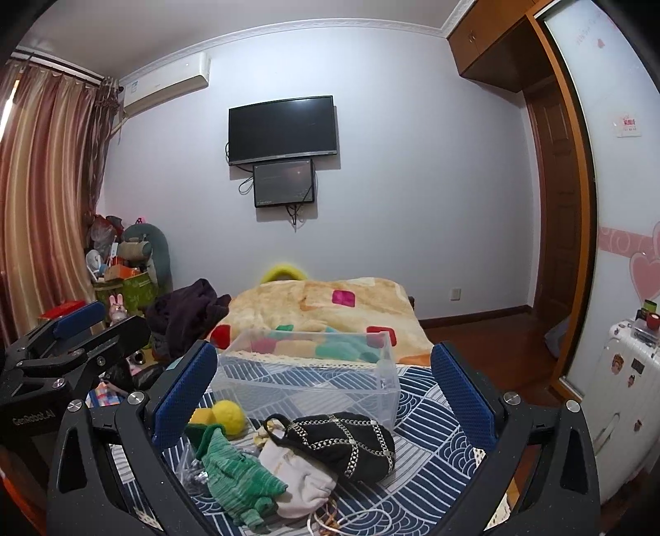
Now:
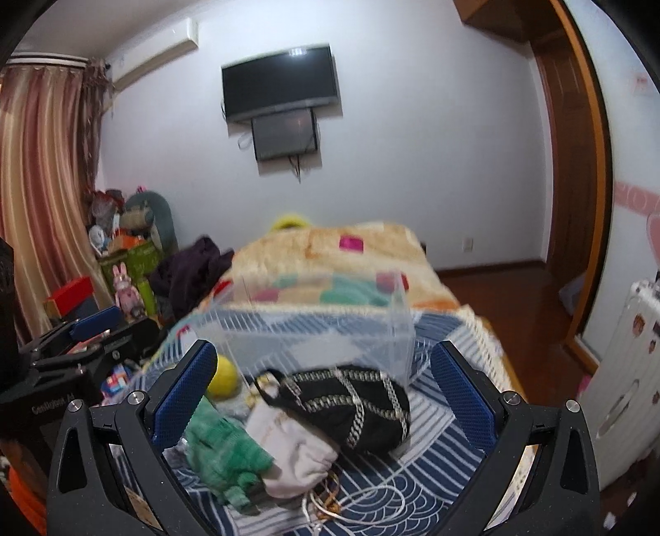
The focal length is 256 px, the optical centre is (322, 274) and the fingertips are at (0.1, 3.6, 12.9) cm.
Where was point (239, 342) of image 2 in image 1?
[243, 389]
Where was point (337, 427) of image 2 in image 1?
[337, 462]
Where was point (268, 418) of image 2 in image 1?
[277, 455]
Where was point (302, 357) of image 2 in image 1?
[302, 406]
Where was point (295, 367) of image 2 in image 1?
[296, 414]
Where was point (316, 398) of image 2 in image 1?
[318, 439]
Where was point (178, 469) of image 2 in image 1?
[194, 496]
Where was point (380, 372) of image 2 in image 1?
[370, 419]
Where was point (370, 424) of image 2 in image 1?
[363, 460]
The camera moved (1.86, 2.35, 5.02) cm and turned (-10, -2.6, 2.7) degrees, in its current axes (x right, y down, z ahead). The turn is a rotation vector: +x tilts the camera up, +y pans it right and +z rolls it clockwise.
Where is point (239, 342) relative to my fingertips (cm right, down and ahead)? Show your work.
In image 1: (243, 389)
Lens distortion: too large to triangulate
Depth by eye ≈ 26.2 cm
Right of the camera ≈ -9.1 cm
Down from the camera ≈ 7.4 cm
Offset = (right, down, depth) − fingertips = (-9.1, 7.4, 26.2) − (0.1, 3.6, 12.9) = (-9.2, 3.8, 13.3) cm
Is that point where the fingertips would close? no
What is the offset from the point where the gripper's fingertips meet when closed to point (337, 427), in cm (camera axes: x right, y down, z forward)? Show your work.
In image 1: (337, 462)
Lens distortion: too large to triangulate
Depth by eye ≈ 16.4 cm
Right of the camera ≈ 1.1 cm
Down from the camera ≈ 11.3 cm
Offset = (right, down, depth) − fingertips = (1.1, 11.3, 16.4) − (0.1, 3.6, 12.9) = (1.0, 7.7, 3.5) cm
Is that point where the fingertips would close? no
